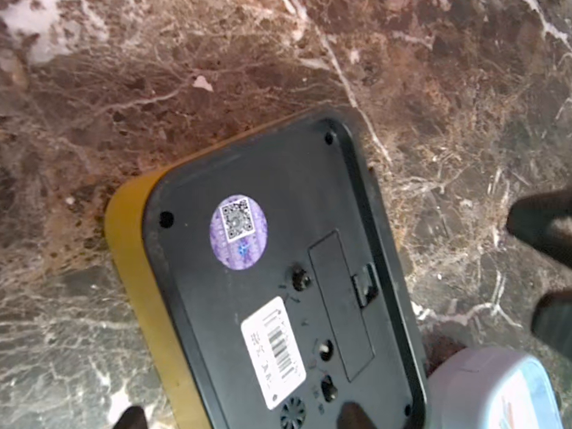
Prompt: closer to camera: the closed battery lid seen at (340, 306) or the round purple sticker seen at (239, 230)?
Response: the round purple sticker

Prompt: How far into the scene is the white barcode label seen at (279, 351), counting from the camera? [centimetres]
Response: 14.5 cm

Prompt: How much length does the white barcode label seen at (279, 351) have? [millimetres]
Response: 32 mm

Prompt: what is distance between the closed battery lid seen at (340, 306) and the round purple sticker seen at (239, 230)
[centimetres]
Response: 5.6 cm

